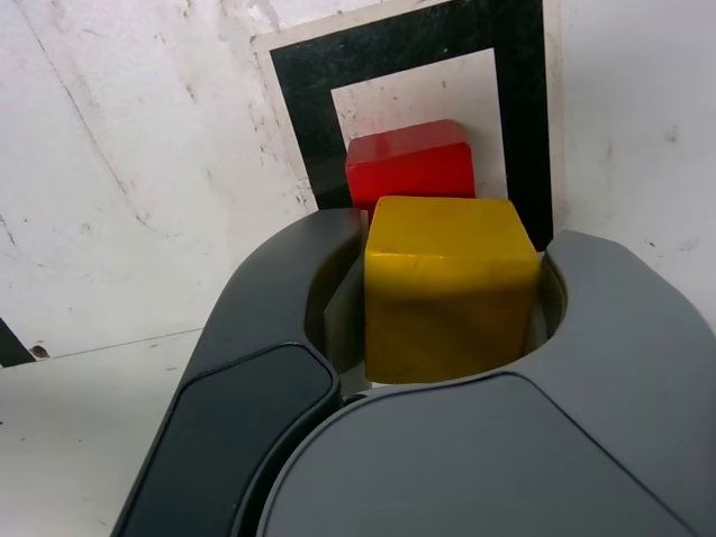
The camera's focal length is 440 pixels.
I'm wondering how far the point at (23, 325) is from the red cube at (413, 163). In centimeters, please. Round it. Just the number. 21
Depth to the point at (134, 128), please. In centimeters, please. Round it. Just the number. 17
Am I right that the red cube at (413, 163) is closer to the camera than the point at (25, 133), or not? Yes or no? yes
